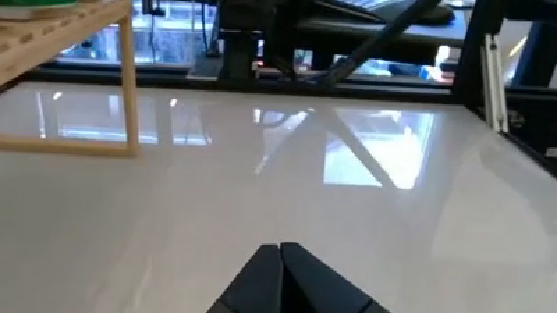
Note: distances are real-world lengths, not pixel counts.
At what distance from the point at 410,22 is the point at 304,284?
2.371 feet

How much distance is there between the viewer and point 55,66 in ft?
2.401

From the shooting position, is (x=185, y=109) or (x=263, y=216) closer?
(x=263, y=216)

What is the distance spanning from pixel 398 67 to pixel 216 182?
23.86 inches

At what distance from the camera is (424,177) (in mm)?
511

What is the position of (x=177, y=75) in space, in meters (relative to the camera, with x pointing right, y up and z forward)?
(-0.169, 0.134, 0.748)

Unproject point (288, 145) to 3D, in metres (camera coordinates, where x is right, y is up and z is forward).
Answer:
(0.011, 0.013, 0.558)

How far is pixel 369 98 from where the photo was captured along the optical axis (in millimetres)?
753

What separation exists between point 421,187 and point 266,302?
1.452 ft

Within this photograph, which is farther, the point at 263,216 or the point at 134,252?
the point at 263,216

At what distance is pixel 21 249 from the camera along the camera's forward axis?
32.4 centimetres

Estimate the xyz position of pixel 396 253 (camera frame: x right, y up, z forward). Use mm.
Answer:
(95, -80, 376)

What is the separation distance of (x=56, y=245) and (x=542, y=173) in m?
0.524

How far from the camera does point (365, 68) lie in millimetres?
915

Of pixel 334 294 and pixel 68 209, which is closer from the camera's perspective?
pixel 334 294

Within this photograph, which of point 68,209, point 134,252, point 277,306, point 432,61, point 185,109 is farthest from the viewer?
point 432,61

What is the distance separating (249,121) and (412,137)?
8.44 inches

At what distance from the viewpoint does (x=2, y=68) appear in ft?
0.672

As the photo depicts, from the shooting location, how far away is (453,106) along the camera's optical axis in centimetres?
75.4

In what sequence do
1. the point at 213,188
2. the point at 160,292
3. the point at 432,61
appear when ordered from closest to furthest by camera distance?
the point at 160,292 < the point at 213,188 < the point at 432,61

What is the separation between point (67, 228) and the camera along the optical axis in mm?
355

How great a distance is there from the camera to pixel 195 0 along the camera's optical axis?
54.3 cm

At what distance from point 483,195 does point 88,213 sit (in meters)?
0.391
